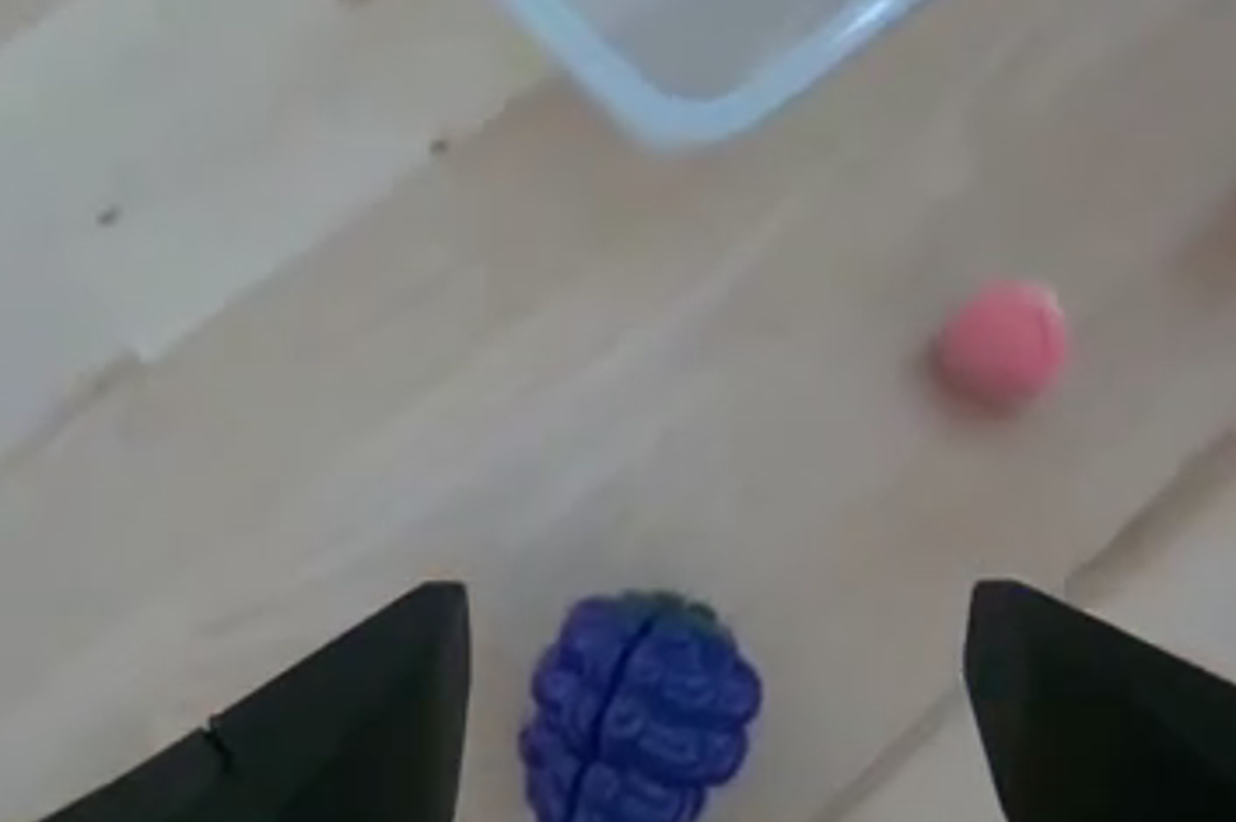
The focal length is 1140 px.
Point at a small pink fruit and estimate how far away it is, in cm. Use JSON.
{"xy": [1003, 348], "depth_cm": 27.4}
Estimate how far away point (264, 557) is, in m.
0.272
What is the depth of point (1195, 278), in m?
0.306
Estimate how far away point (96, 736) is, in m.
0.261
